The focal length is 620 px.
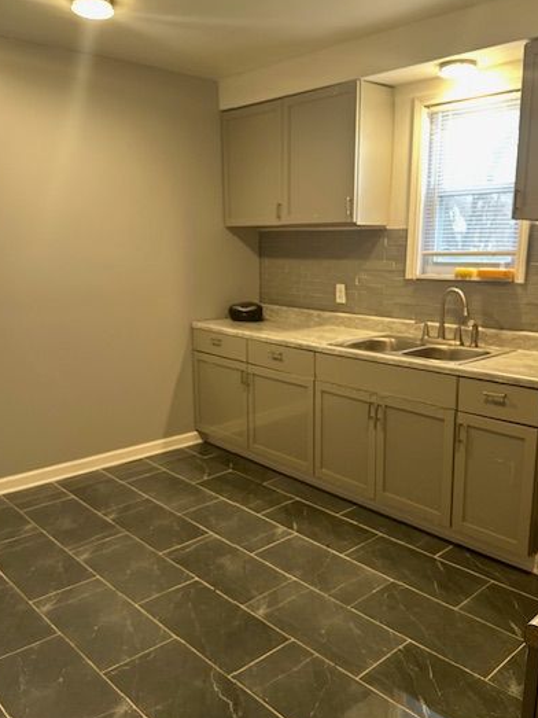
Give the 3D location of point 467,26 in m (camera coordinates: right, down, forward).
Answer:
(0.91, -1.53, 2.83)

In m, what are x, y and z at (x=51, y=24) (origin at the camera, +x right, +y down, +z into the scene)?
(-1.08, -1.66, 3.12)

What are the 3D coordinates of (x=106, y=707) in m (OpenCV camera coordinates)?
(-0.50, 1.06, 1.90)

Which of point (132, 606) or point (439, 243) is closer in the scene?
point (132, 606)

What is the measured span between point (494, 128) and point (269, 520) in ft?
7.63

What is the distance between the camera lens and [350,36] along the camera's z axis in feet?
10.7

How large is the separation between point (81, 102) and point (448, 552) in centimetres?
313

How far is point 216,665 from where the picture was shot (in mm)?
2088

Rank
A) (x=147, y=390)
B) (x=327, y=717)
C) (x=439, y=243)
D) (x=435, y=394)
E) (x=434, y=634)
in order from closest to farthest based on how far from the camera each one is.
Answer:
(x=327, y=717), (x=434, y=634), (x=435, y=394), (x=439, y=243), (x=147, y=390)

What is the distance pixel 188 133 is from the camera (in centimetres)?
410

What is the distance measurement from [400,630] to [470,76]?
2624 mm

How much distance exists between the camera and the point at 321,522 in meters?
3.13

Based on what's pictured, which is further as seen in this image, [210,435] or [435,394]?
[210,435]

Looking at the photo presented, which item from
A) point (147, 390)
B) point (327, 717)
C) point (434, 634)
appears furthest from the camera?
point (147, 390)

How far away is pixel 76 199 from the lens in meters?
3.65

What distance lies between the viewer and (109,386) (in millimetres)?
3953

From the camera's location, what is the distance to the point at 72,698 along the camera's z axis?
195cm

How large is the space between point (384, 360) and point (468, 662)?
1390 millimetres

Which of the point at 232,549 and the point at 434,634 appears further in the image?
the point at 232,549

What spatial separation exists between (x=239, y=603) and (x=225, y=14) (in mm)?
2644

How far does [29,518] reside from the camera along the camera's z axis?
3.24 m

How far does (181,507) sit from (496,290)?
2.02 m

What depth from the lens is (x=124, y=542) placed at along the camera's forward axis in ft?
9.68
